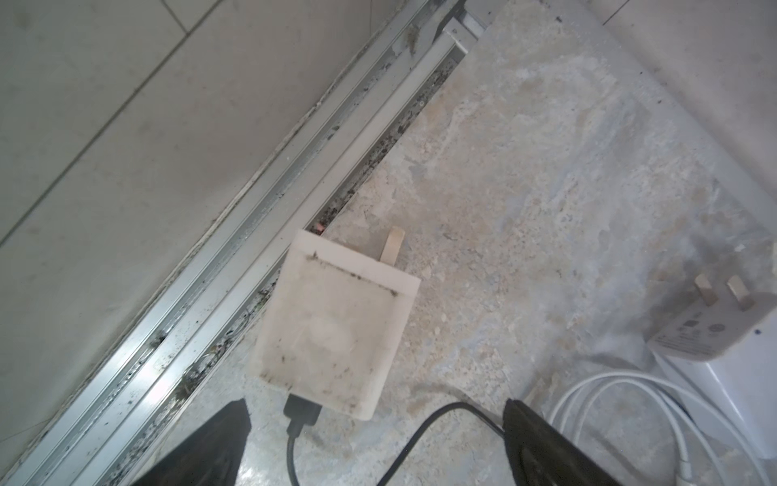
Input: If the metal rail at (x=210, y=273) tows the white plug at (x=336, y=324) behind it, which way is the pair heading in the image, right or left? Format: JSON
Output: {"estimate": "left"}
Input: If the white plug at (x=336, y=324) and the metal rail at (x=210, y=273) got mixed up and traded places, where would the metal rail at (x=210, y=273) sit relative to the white plug at (x=336, y=324) afterward, left or right? Format: JSON
Output: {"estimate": "right"}
Input: Does the white plug at (x=336, y=324) fall short of being as close to the camera as the metal rail at (x=210, y=273)? Format: JSON
Output: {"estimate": "no"}
Input: If the metal rail at (x=210, y=273) and the white plug at (x=336, y=324) swapped places, would the metal rail at (x=210, y=273) end up farther from the camera than it is now? Format: JSON
Output: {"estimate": "no"}
